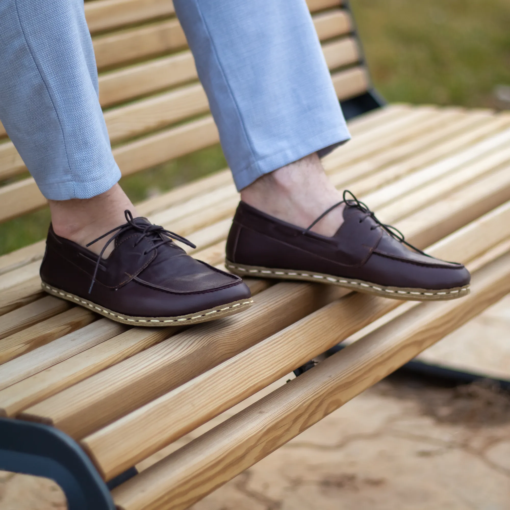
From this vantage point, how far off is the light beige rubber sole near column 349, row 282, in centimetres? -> 116.2 cm
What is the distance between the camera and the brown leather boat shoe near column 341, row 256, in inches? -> 45.6 in
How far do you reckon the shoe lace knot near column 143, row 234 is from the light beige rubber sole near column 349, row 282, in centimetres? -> 23.5 cm
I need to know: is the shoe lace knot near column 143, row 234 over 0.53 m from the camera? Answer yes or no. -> Yes
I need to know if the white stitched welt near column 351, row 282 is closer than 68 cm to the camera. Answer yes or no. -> No
